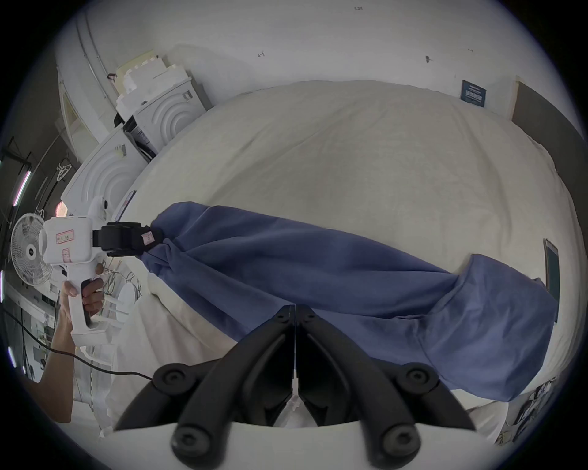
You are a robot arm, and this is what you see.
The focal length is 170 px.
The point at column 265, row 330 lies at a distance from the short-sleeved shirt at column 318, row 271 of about 12cm.
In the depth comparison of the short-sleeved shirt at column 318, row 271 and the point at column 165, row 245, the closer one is the short-sleeved shirt at column 318, row 271.
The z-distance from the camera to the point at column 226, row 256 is 22cm.
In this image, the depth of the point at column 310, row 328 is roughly 7cm.
